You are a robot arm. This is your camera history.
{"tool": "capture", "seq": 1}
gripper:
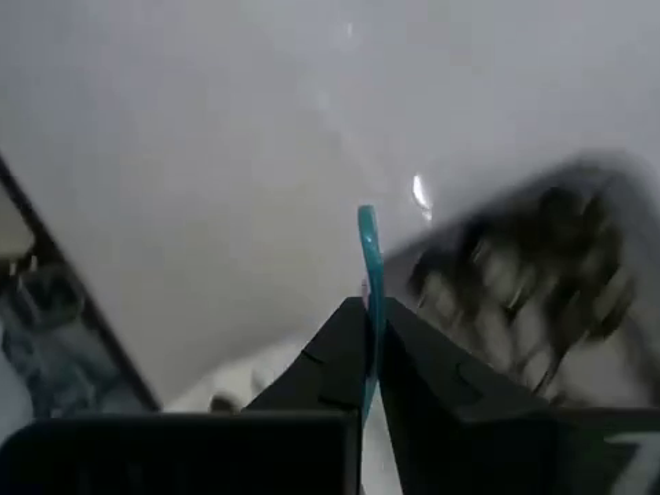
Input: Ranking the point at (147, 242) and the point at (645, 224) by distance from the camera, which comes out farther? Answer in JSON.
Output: {"answer": "point at (147, 242)"}
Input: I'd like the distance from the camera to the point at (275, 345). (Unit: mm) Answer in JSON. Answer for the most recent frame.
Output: {"answer_mm": 361}
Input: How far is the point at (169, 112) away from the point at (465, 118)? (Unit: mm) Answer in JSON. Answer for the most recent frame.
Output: {"answer_mm": 239}
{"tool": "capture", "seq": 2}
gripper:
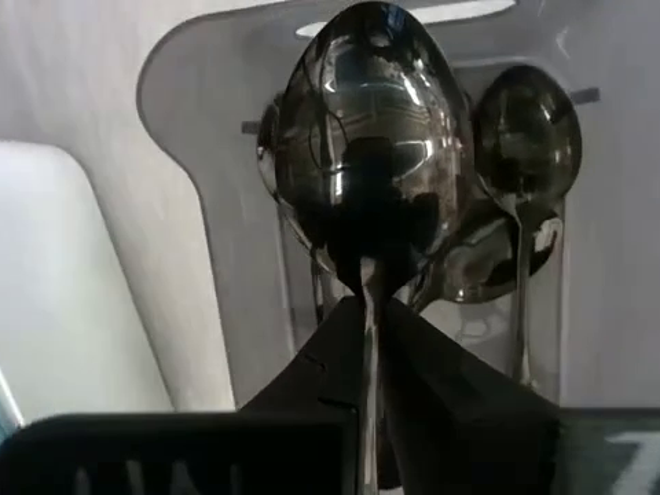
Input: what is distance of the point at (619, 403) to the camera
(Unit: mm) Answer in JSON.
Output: {"answer_mm": 198}
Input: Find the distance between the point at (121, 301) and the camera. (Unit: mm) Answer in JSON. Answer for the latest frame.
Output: {"answer_mm": 204}
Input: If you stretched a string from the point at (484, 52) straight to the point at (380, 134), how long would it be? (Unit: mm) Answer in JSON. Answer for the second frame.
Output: {"answer_mm": 113}
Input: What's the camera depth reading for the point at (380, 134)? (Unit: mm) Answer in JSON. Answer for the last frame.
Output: {"answer_mm": 90}
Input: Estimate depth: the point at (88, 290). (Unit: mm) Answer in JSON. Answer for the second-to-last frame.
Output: {"answer_mm": 436}
